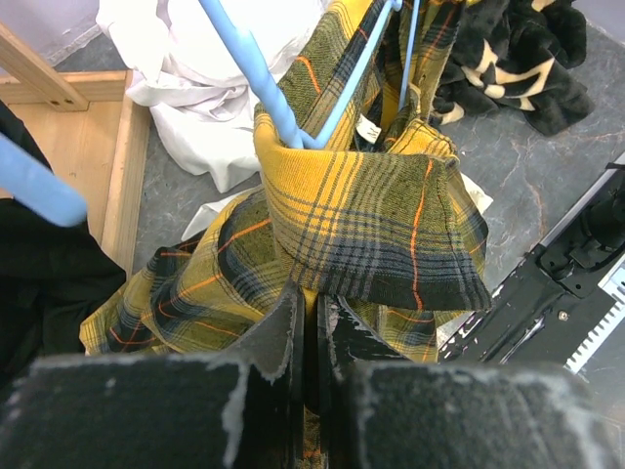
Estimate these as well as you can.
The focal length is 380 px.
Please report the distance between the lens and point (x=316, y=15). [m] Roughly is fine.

0.48

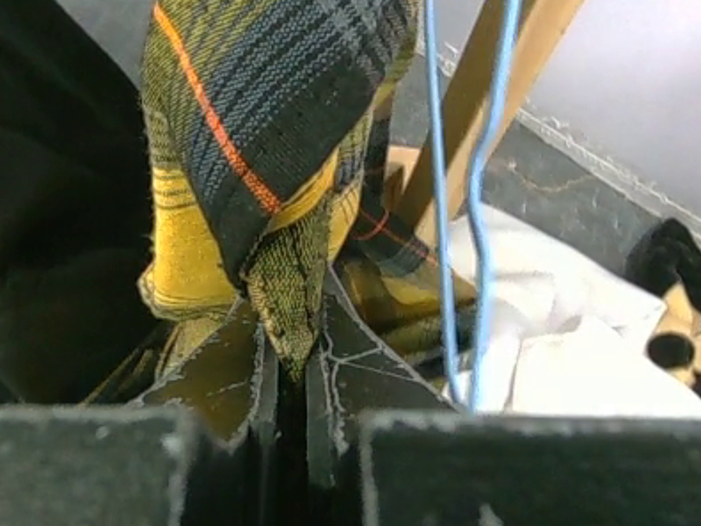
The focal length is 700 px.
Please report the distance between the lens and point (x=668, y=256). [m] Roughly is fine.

0.60

